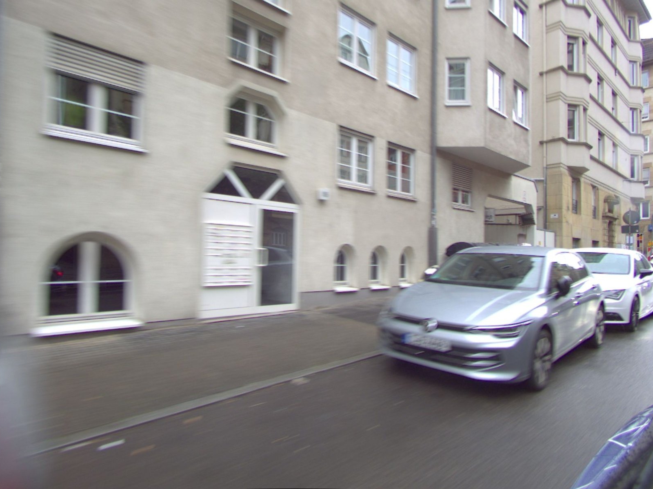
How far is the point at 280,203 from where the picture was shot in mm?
7873

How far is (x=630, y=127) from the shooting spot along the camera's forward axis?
1124 inches

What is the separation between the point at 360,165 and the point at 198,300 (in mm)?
5243

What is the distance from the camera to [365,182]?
31.8 feet

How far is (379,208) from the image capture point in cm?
989

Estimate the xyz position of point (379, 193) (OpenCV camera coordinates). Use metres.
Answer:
(1.26, -1.18, 9.88)

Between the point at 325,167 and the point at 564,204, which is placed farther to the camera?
the point at 564,204

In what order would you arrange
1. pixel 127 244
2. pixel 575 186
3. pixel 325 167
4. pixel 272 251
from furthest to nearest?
1. pixel 575 186
2. pixel 272 251
3. pixel 325 167
4. pixel 127 244

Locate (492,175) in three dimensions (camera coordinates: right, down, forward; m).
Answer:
(5.59, -2.24, 14.18)

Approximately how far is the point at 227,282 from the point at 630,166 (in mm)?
31592

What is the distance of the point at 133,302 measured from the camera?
604 cm

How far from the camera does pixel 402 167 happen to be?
11.6 metres

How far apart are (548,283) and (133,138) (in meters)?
5.87

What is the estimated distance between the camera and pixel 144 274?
5938mm

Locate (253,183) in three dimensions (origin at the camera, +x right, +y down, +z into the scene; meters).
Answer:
(-1.82, -1.47, 9.92)

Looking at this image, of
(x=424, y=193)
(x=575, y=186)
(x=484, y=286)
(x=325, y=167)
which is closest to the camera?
(x=484, y=286)

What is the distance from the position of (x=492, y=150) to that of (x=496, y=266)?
22.6 feet

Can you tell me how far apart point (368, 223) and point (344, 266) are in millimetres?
1119

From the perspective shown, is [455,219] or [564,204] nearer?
[455,219]

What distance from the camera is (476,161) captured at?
13.4m

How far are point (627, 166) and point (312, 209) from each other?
28.4 meters

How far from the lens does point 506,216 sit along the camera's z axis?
2103 centimetres

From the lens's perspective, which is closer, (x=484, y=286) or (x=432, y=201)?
(x=484, y=286)
